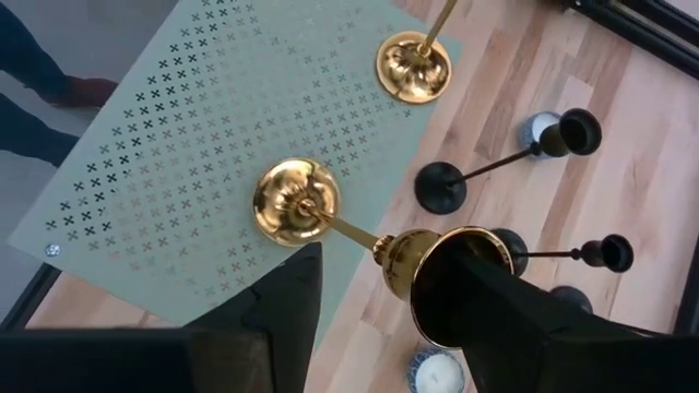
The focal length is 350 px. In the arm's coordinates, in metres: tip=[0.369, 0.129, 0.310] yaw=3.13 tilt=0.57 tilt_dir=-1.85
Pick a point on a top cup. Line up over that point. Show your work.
Top cup: pixel (443, 286)
Where the gripper would land: (327, 262)
Gap right in the image ≈ 0.013 m
Gap up in the image ≈ -0.008 m
Image right, in the arm's axes = (cos(yaw), sin(yaw)) = (cos(3.13), sin(3.13)) = (-1.000, 0.012)
Image up, in the arm's axes = (-sin(yaw), cos(yaw)) = (-0.012, -1.000)
Move = gap right · image right + gap up · image up = 0.013 · (-1.000, 0.012) + (-0.008) · (-0.012, -1.000) = (-0.013, 0.008) m
New position = tip + move = (0.369, 0.129) + (-0.013, 0.008) = (0.356, 0.137) m
Distance to move = √((-0.013)² + 0.008²) = 0.015 m
Already lined up (within 0.02 m)? 0.015 < 0.02, so yes
